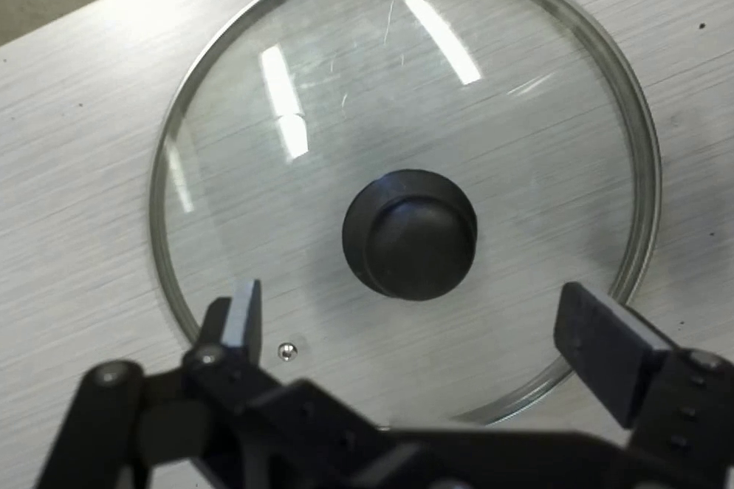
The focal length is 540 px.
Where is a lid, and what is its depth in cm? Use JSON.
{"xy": [408, 206], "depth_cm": 21.8}
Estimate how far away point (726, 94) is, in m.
0.257
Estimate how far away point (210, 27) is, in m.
0.247
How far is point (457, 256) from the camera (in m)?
0.216
